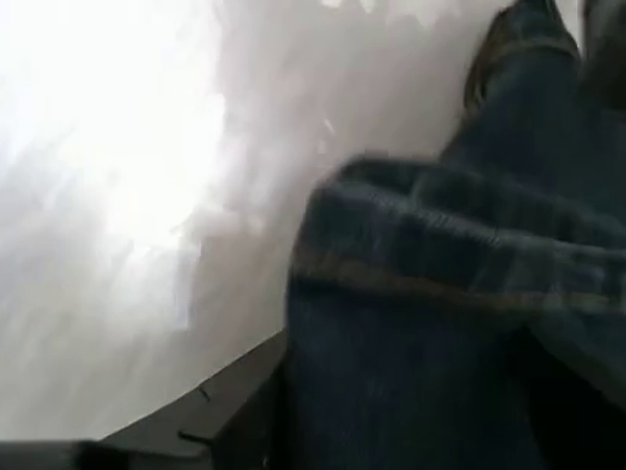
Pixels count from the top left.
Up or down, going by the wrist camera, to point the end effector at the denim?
Down.
